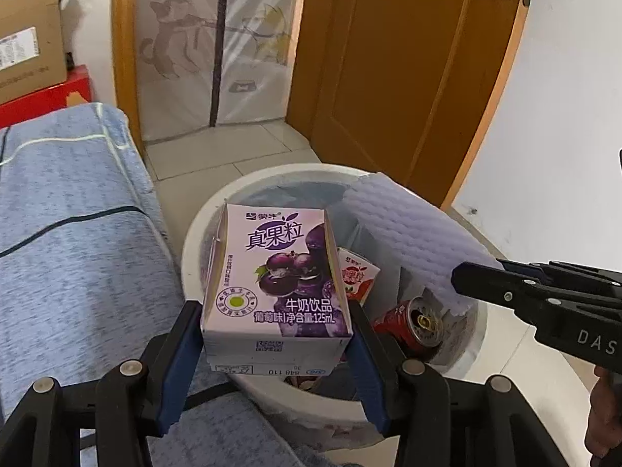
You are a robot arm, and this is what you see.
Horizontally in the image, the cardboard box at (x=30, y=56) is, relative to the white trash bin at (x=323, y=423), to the left.
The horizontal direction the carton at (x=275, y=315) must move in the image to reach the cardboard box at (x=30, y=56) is left.
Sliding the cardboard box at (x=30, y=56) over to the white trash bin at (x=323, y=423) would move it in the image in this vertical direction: down.
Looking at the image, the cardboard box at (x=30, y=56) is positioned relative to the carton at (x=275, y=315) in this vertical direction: up.
